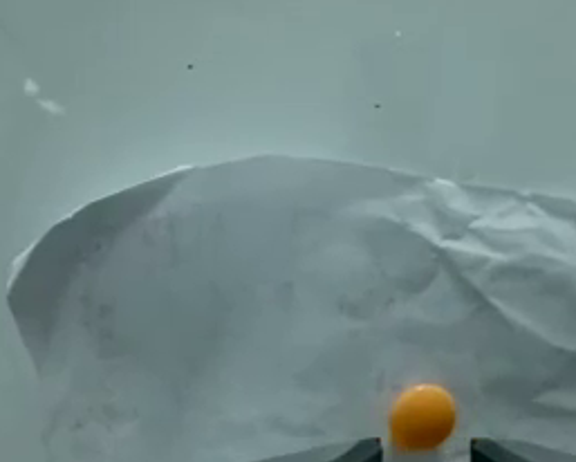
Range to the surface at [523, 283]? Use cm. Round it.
12 cm.
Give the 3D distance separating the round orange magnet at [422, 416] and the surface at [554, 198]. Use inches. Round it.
5 in.
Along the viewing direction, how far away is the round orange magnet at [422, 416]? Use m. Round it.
0.12 m.
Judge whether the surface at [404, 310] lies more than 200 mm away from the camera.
Nope.
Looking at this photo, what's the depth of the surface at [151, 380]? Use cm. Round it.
13 cm.
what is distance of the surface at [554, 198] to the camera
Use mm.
130 mm.
